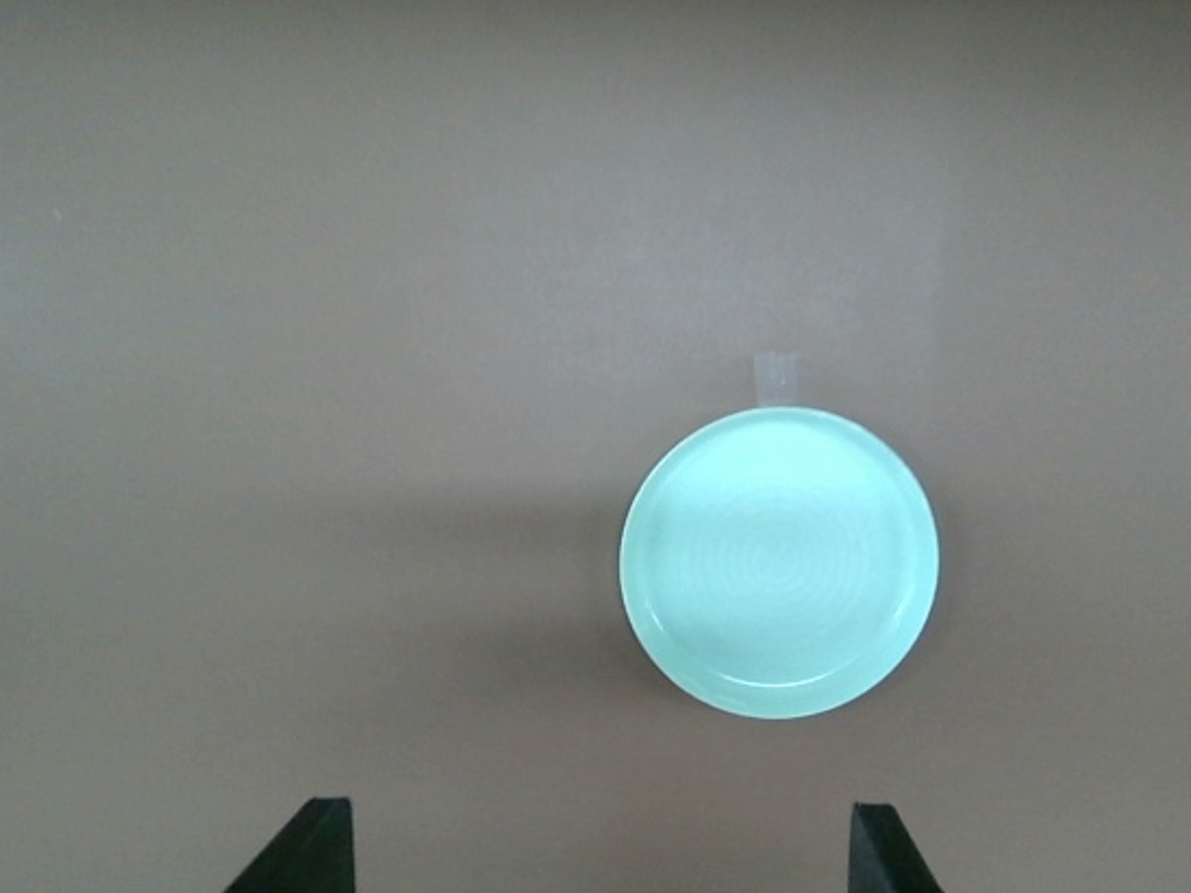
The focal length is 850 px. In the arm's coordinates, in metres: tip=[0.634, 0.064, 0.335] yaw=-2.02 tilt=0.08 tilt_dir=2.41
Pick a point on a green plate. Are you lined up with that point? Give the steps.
Green plate: at (776, 542)
Spot straight below the gripper: (651, 515)
Gap right in the picture ≈ 0.074 m
Gap up in the picture ≈ -0.018 m
Picture right, in the arm's axes = (cos(yaw), sin(yaw)) = (cos(-2.02), sin(-2.02)) = (-0.434, -0.901)
Picture up, in the arm's axes = (-sin(yaw), cos(yaw)) = (0.901, -0.434)
Move = gap right * picture right + gap up * picture up = 0.074 * (-0.434, -0.901) + (-0.018) * (0.901, -0.434) = (-0.048, -0.059) m
Goal = tip + move = (0.634, 0.064) + (-0.048, -0.059) = (0.586, 0.005) m
Distance to move = sqrt((-0.048)^2 + (-0.059)^2) = 0.076 m
Lined up (within 0.02 m)? 0.076 >= 0.02, so no
